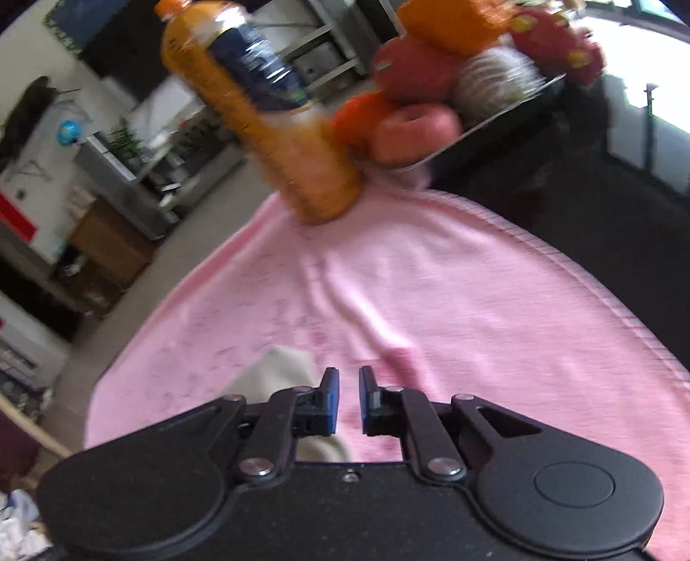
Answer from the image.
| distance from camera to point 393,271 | 9.5 inches |
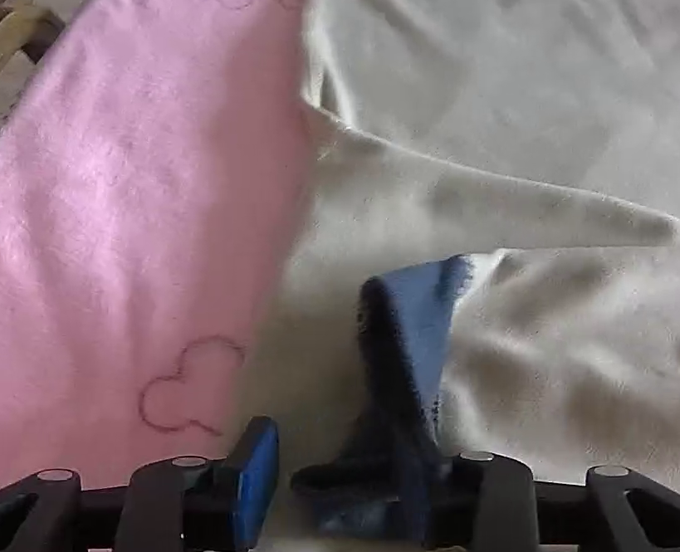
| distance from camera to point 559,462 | 6.4 inches |
